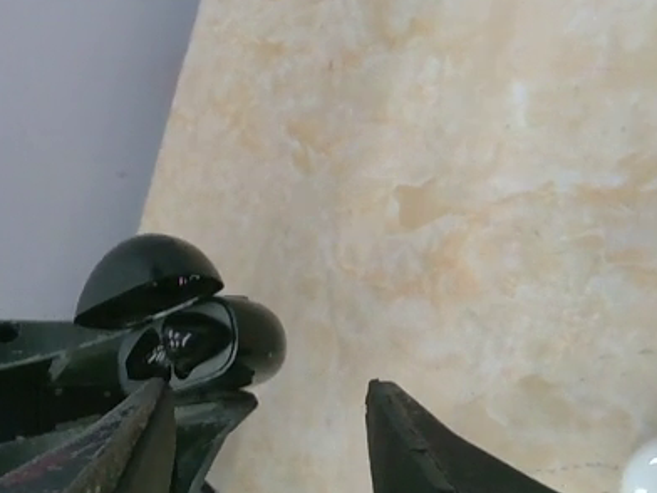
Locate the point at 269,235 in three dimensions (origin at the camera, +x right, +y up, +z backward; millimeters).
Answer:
(-43, 7, -479)

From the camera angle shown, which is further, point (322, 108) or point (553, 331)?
point (322, 108)

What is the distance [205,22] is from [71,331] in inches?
18.33

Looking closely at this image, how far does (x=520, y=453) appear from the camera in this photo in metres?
0.31

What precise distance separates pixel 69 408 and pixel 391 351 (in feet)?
0.66

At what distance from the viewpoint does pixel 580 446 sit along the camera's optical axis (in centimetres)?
28.9

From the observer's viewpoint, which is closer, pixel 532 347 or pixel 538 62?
pixel 532 347

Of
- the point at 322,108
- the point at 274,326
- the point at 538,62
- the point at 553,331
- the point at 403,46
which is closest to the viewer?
the point at 274,326

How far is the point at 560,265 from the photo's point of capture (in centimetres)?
31.3

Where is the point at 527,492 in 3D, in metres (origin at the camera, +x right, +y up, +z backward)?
(0.025, -0.031, -0.083)

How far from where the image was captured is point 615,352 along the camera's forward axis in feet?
0.94

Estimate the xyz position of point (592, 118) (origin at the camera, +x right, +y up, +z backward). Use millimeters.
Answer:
(122, 59, -316)

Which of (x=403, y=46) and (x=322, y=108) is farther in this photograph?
(x=322, y=108)

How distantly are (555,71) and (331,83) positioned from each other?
0.17 meters

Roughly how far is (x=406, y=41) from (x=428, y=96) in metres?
0.04

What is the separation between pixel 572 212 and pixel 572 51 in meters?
0.08

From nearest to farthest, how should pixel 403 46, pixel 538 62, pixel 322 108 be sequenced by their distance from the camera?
1. pixel 538 62
2. pixel 403 46
3. pixel 322 108

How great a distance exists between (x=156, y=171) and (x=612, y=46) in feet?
1.40

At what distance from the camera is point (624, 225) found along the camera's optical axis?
29.6cm

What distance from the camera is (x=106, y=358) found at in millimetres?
196

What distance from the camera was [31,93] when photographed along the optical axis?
0.61 meters

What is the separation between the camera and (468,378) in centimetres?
33.7

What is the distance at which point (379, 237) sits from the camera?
399 mm
